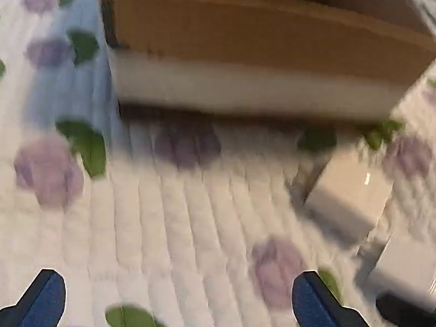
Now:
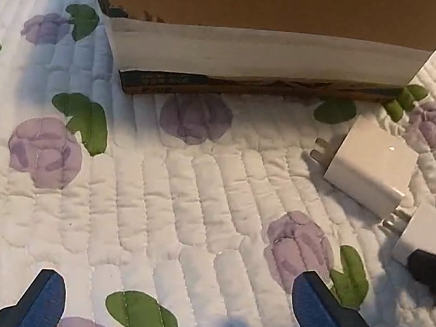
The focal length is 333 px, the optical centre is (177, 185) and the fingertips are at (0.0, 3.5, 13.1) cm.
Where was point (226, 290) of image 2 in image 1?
[214, 306]
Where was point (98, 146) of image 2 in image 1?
[98, 170]
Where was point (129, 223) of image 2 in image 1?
[126, 242]
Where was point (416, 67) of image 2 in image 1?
[395, 100]
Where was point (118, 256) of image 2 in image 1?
[116, 272]
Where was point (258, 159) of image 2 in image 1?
[244, 186]
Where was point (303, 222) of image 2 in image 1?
[284, 245]
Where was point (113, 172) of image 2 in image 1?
[112, 194]
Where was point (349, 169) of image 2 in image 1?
[327, 197]
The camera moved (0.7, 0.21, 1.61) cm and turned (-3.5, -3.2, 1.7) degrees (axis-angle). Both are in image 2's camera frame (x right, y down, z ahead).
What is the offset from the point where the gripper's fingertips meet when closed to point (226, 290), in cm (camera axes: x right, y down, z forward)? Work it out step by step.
In image 1: (214, 306)
Lens distortion: small
With the camera's turn undone = (214, 306) rotated by (3.5, 3.2, -1.7) degrees = (235, 283)
Shift in x = 235 - 226 = 9 px, too small to triangulate
Depth ≈ 15.0 cm
Right of the camera ≈ 2.3 cm
Down from the camera ≈ 4.9 cm
From the fingertips = (right, down, depth) - fingertips = (2.3, 4.9, 15.0) - (0.0, 3.5, 13.1) = (2.3, 1.4, 1.9) cm
Between the fingers? no
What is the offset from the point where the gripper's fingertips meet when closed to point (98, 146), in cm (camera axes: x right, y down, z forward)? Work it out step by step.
In image 1: (98, 170)
Lens distortion: small
With the camera's turn undone = (98, 170) rotated by (3.5, 3.2, -1.7) degrees = (116, 152)
Shift in x = 116 - 98 = 18 px
Pixels from centre = 116 - 177 = -61 px
Depth = (focal length * move right - pixels from centre * move ahead) / shift = (333 * 0.7 - (-61) * 1.61) / 18 = (233.1 - (-98.21)) / 18 = 331.31 / 18 = 18.4 cm
Right of the camera = (x - centre x) * depth / focal length = (98 - 177) * 18.4 / 333 = -4.4 cm
Down from the camera = (y - centre y) * depth / focal length = (146 - 185) * 18.4 / 333 = -2.2 cm
From the fingertips = (right, down, depth) - fingertips = (-4.4, -2.2, 18.4) - (0.0, 3.5, 13.1) = (-4.4, -5.7, 5.3) cm
Between the fingers? no
